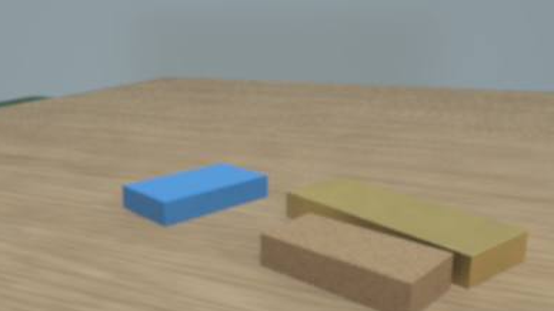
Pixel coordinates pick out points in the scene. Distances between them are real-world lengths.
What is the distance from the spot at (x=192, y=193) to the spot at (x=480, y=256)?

7.8in

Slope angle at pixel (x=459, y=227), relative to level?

0°

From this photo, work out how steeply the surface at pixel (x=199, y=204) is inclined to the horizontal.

90°

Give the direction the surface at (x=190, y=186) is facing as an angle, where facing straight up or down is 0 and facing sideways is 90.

1°

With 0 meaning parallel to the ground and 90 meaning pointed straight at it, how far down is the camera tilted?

14°

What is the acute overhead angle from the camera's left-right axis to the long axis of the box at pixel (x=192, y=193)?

47°

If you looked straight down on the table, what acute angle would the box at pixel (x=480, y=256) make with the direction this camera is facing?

42°

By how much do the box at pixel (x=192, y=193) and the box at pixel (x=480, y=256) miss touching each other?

1.7in

